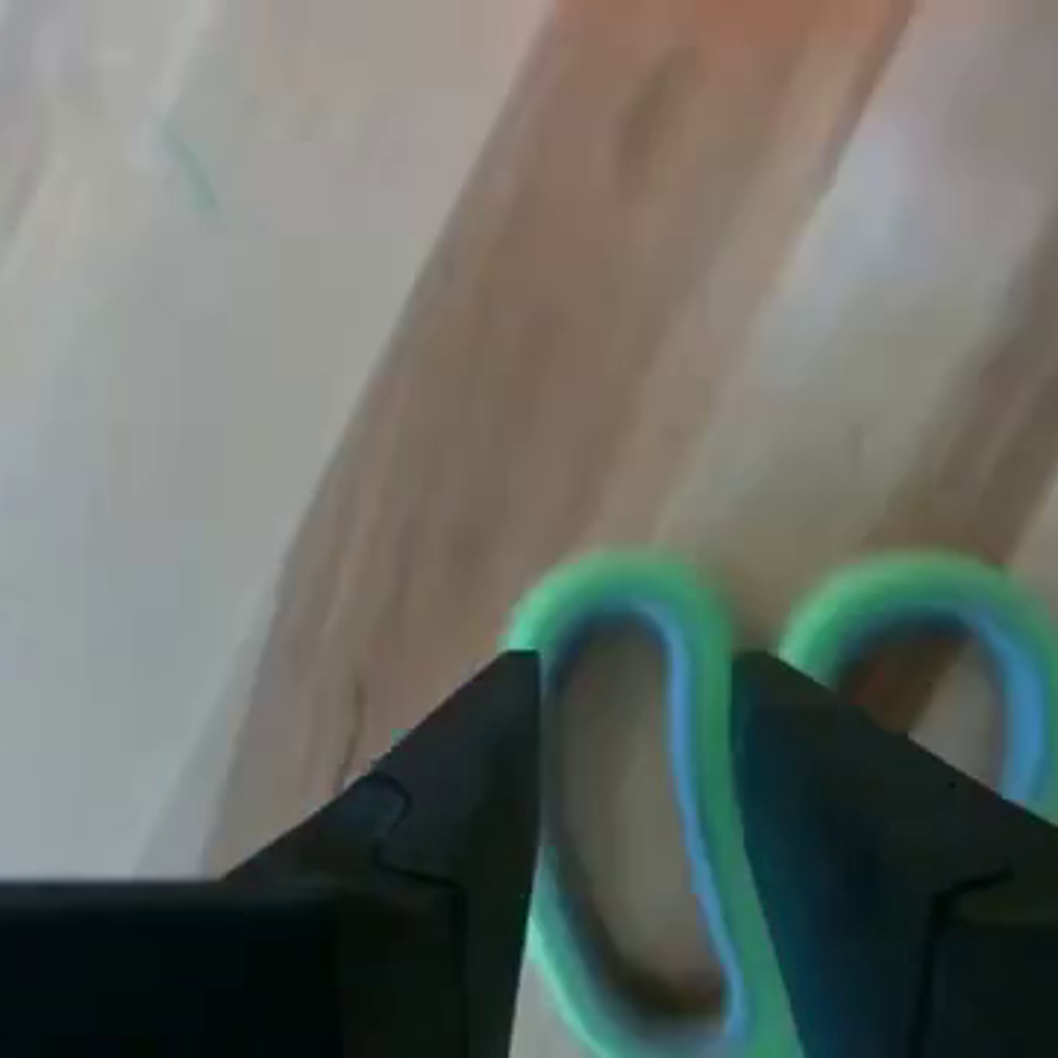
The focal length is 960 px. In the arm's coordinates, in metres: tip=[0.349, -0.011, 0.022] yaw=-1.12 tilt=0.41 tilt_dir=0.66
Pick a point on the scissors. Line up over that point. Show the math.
Scissors: pixel (706, 747)
Going straight down, the gripper lands at: (650, 691)
Offset right in the picture ≈ 0.007 m
Offset up in the picture ≈ -0.007 m
Picture right, in the arm's axes = (cos(yaw), sin(yaw)) = (cos(-1.12), sin(-1.12)) = (0.436, -0.900)
Picture up, in the arm's axes = (-sin(yaw), cos(yaw)) = (0.900, 0.436)
Move = offset right × picture right + offset up × picture up = 0.007 × (0.436, -0.900) + (-0.007) × (0.900, 0.436) = (-0.003, -0.009) m
Goal = tip + move = (0.349, -0.011) + (-0.003, -0.009) = (0.346, -0.020) m
Distance to move = √((-0.003)² + (-0.009)²) = 0.009 m
Already lined up (within 0.02 m)? 0.009 < 0.02, so yes
